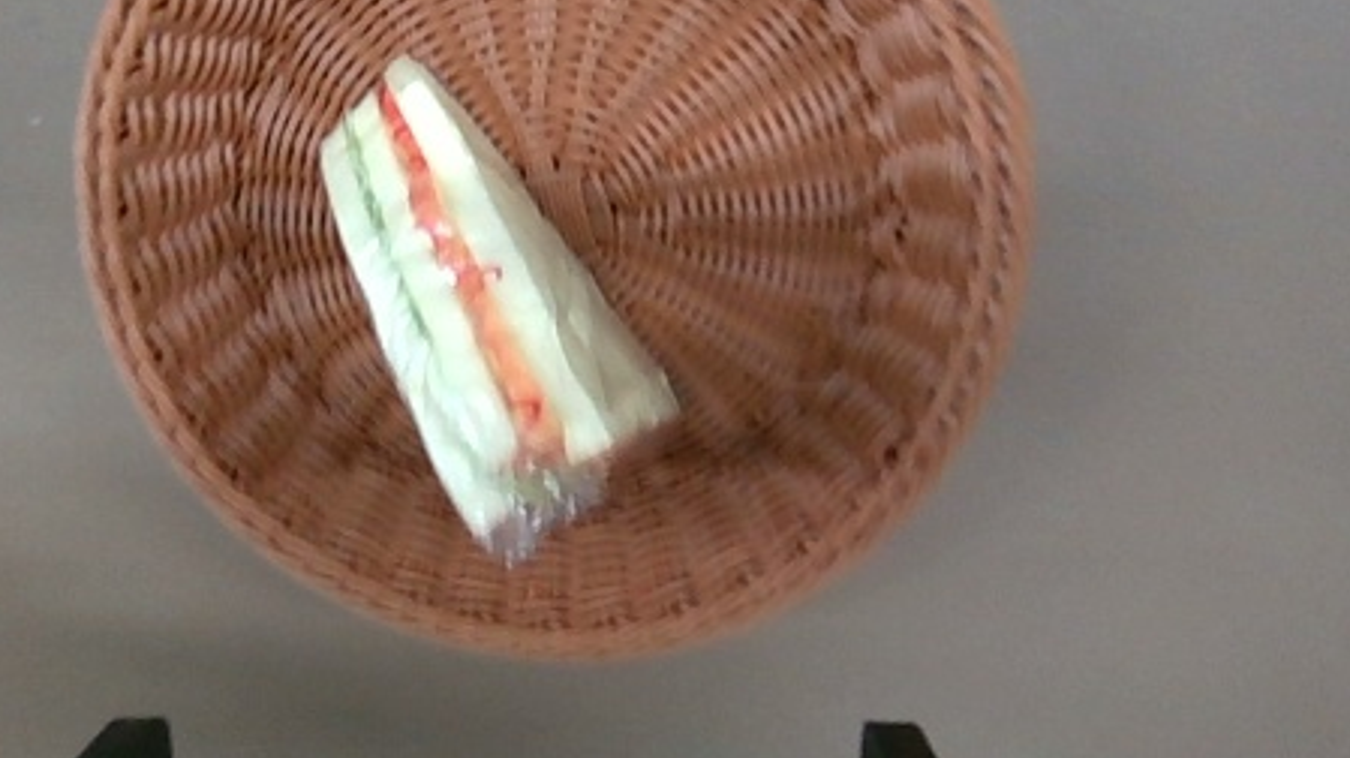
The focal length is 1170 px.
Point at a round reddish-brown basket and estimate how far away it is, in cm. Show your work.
Position in the image: (849, 82)
Endpoints: (79, 183), (1029, 183)
Apparent span = 1029 − 79 = 950 px
True span ≈ 28.8 cm
Depth = focal length × true span / apparent span = 1170 × 28.8 / 950 = 35.5 cm
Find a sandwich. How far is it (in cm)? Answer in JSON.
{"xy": [488, 308], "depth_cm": 32.2}
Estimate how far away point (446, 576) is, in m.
0.412
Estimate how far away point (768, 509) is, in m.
0.403
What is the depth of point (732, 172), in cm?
38.9
